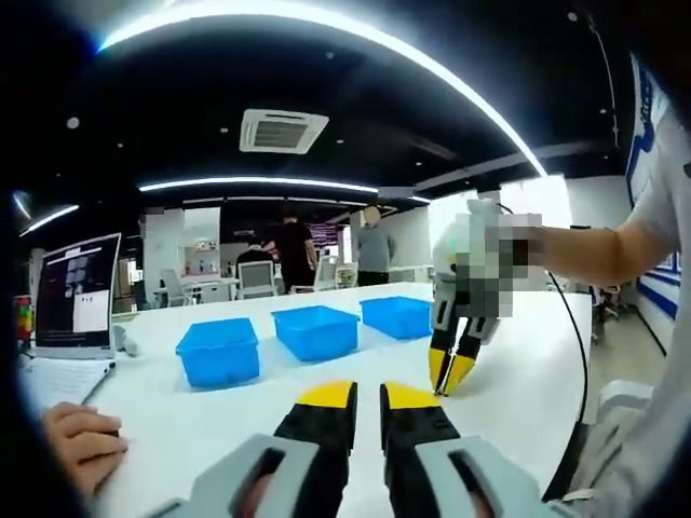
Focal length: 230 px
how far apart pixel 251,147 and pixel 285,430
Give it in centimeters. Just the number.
307

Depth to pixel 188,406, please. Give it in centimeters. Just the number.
17

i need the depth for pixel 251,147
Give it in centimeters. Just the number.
223

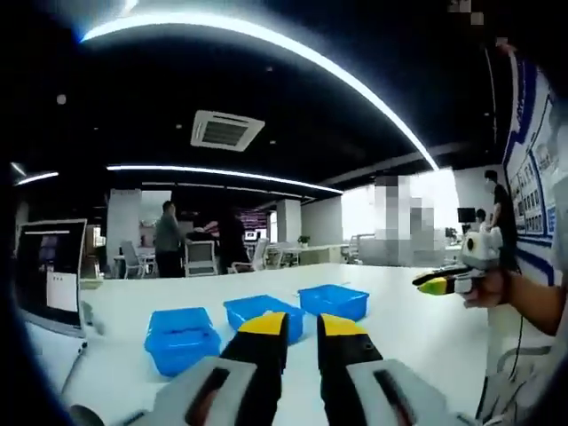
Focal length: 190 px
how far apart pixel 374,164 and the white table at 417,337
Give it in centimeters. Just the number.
443

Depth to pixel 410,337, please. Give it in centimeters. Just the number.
26

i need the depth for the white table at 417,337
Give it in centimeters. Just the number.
26

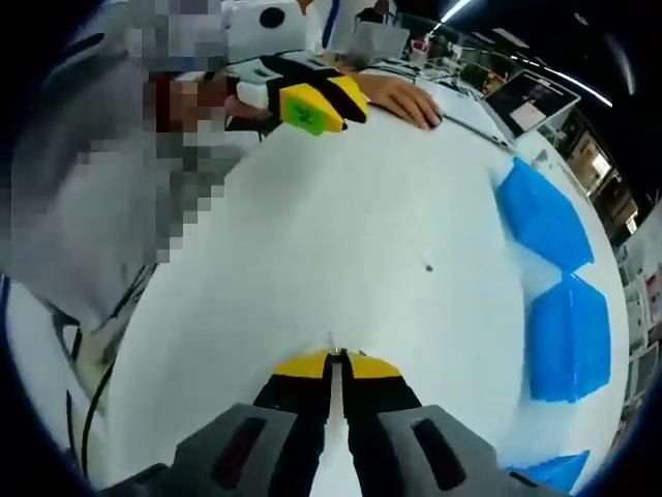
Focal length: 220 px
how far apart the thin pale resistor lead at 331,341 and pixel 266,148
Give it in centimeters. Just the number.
21

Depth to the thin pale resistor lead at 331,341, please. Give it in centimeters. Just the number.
13

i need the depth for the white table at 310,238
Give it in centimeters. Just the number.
16

